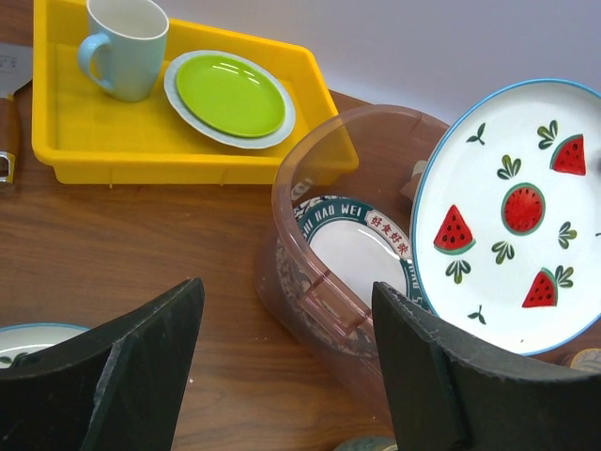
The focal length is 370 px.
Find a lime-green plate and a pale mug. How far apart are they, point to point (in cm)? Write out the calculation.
Lime-green plate: at (223, 91), depth ≈ 50.0 cm
Pale mug: at (126, 42), depth ≈ 38.5 cm
Gap in the image plane ≈ 7.9 cm
Depth gap = 50.0 - 38.5 = 11.5 cm
Total distance = √(gap in the image plane² + depth gap²) = √(7.9² + 11.5²) = 14.0 cm
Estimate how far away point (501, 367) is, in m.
0.06
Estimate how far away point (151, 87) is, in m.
0.47
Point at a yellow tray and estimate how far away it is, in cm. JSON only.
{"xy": [97, 138], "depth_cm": 42.1}
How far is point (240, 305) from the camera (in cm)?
40.0
